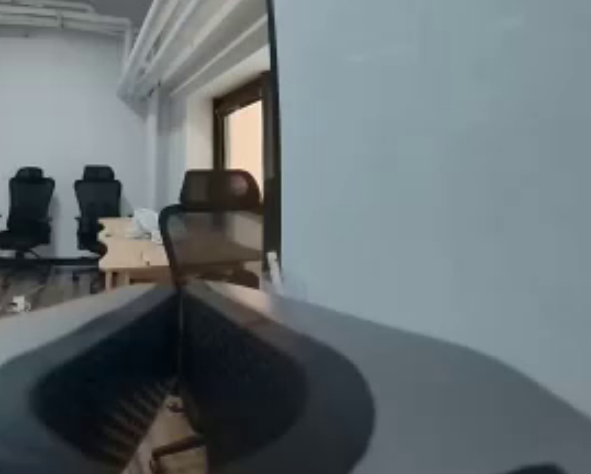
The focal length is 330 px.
Input: What distance is point 170,137 from the camera at? Give it in centimeters.
Output: 296.8 centimetres from the camera.
Input: Kindly provide the distance between point 389,82 and point 449,143. Give it in centimeters.
Output: About 11.7 centimetres, straight-line.
Input: Let me know the depth of point 389,82. Give it in centimeters.
Output: Estimated at 43.8 centimetres.
Input: Point 436,99 is how far from the camera? Give it in centimeters.
Output: Around 40.2 centimetres.
Input: distance camera point 418,53
Give it in centimeters.
Output: I'd say 40.0 centimetres.
